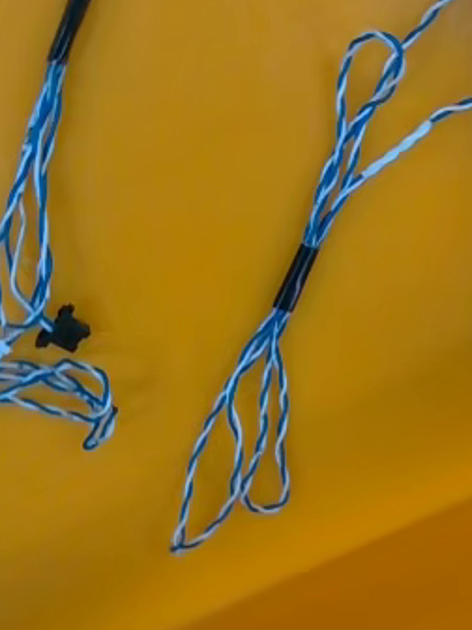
Question: distance camera the surface at (324, 389)
Answer in a sentence.
Answer: It's roughly 21.6 cm from the lens.

Question: what is distance of the surface at (199, 439) to the camera
Tell me briefly.
Answer: Looks like 21.6 cm.

Question: How far back from the lens is the surface at (55, 240)? Tell me briefly.
Answer: Looks like 20.2 cm.

Question: From where the camera is, is the surface at (77, 102) the more distant one compared to the surface at (64, 518)? Yes or no?
Answer: no

Question: How far is the surface at (88, 182) located from the surface at (199, 439)? Answer in a sentence.
Answer: I get 7.8 cm.

Question: What is the direct line distance between the surface at (77, 102) and the surface at (64, 518)? Tell me briefly.
Answer: Looks like 11.9 cm.

Question: What's the depth to the surface at (88, 182)? Tell me briefly.
Answer: 19.9 cm or so.

Question: What's the distance from my viewpoint to the surface at (364, 345)? Answer in a sentence.
Answer: Its depth is about 21.3 cm.

